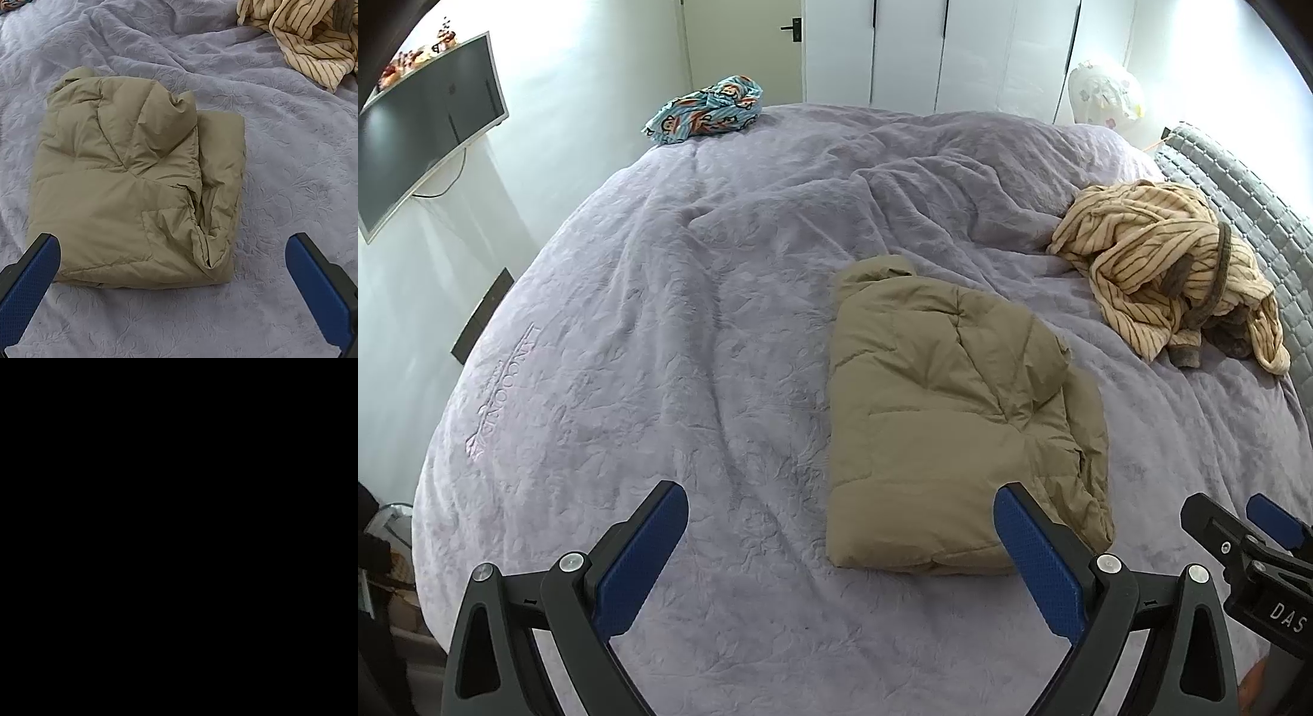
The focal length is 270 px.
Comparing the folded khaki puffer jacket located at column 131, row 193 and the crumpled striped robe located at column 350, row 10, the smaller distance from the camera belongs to the folded khaki puffer jacket.
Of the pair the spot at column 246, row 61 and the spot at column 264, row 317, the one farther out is the spot at column 246, row 61.
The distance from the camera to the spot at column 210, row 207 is 32.5 centimetres.
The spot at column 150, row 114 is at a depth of 35.3 centimetres.
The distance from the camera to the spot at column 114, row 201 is 32.1 centimetres.
